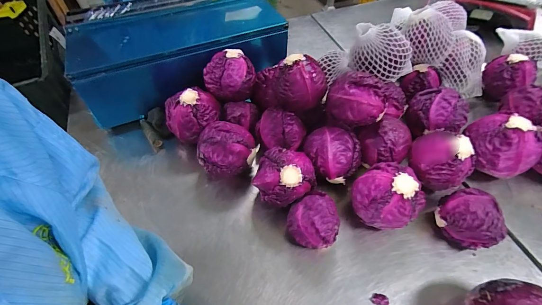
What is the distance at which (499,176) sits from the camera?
56.8 centimetres

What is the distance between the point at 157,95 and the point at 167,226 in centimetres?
32.5

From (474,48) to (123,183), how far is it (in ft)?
2.943

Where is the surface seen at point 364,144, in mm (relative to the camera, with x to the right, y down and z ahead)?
(195, -16, 583)

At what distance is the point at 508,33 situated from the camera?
78.8 cm

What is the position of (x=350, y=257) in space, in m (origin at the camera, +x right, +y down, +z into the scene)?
(0.147, 0.194, 0.515)

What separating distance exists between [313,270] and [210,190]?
269 millimetres

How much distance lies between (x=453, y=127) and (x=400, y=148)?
0.134 m

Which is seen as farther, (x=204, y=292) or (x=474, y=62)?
(x=474, y=62)

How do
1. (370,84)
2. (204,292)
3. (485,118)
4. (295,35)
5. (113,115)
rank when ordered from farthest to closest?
(295,35) → (113,115) → (485,118) → (370,84) → (204,292)

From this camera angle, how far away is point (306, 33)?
0.965 metres

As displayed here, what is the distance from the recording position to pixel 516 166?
1.774 feet

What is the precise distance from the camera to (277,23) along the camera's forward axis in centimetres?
68.0

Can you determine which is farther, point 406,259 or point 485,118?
point 485,118

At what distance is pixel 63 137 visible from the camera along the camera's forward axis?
0.310 m

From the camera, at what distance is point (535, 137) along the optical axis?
20.73 inches

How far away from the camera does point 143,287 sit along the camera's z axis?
1.032 feet

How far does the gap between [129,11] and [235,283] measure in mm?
707

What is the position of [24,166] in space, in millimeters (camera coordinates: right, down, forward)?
(-198, 11, 225)

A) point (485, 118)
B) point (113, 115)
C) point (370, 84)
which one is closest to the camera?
point (370, 84)

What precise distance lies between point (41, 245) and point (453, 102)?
2.270 feet

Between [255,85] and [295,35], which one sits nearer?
[255,85]

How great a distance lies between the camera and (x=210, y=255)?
1.669 feet
